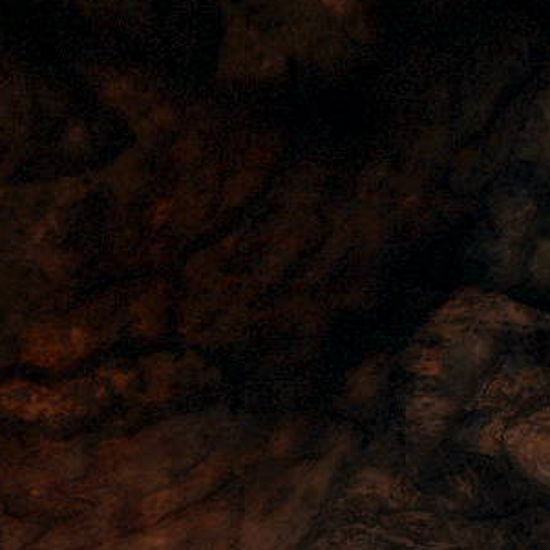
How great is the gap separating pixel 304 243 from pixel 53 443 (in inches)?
76.7

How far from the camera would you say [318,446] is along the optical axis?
4973 millimetres

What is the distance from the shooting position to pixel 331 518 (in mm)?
5605

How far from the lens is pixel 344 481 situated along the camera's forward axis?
543 centimetres

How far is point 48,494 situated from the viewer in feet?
11.8

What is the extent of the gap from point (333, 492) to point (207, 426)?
2.14m

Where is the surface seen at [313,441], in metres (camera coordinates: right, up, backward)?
(0.34, -1.46, -4.90)

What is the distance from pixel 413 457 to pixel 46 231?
3.74 meters

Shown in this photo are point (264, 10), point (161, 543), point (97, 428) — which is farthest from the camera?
point (161, 543)

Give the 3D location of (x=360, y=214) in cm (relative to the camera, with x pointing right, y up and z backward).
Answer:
(53, 33, -374)

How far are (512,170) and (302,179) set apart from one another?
1666 millimetres

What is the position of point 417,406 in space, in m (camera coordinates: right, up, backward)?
(1.26, -1.18, -5.03)

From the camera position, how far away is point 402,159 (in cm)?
371

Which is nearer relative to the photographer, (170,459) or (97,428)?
(97,428)

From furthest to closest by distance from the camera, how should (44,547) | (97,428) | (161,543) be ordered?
(161,543)
(44,547)
(97,428)

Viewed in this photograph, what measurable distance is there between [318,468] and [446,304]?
1.84 metres

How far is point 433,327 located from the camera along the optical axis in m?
4.81

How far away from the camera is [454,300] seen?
4608mm

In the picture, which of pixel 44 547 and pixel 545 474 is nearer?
pixel 44 547

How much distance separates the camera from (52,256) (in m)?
2.94

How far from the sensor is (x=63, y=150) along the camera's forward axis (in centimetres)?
276

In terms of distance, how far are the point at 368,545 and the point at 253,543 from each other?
49.2 inches

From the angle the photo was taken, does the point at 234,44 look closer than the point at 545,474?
Yes
